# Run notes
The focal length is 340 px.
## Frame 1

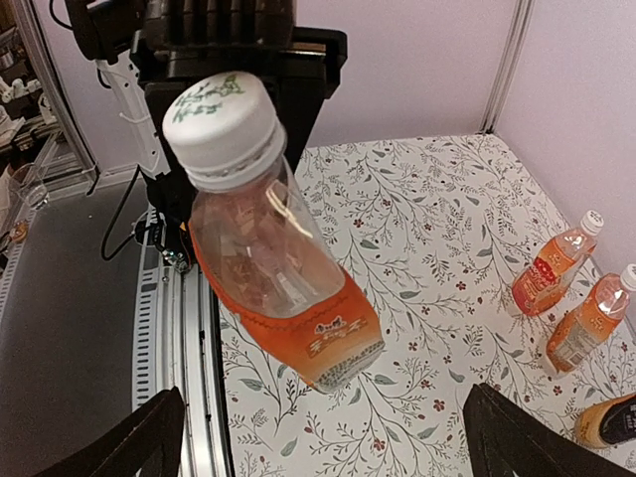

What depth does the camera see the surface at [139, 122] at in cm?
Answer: 39.2 cm
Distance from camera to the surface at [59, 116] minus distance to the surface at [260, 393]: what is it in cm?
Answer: 11.9 cm
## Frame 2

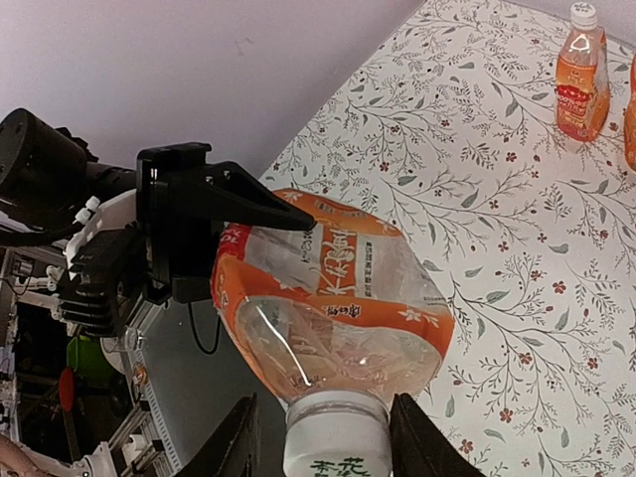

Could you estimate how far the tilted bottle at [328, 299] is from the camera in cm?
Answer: 14.0 cm
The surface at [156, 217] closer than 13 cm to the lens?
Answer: no
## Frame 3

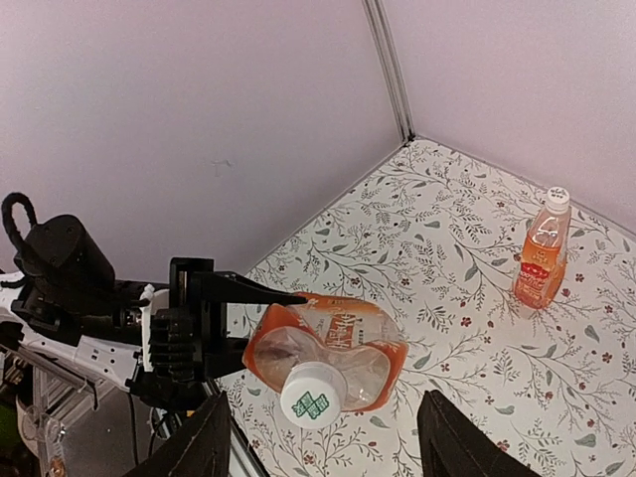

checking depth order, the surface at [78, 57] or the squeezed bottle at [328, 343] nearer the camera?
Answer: the squeezed bottle at [328, 343]
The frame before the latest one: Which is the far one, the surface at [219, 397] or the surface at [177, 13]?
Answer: the surface at [219, 397]
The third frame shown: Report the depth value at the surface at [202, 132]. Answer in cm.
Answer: 56.8 cm
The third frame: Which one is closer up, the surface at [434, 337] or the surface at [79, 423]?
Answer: the surface at [434, 337]
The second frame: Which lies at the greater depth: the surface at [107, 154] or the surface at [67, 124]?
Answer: the surface at [107, 154]
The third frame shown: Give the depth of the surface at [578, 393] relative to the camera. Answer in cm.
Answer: 33.6 cm
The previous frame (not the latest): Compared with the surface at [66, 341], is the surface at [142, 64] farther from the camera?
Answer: no
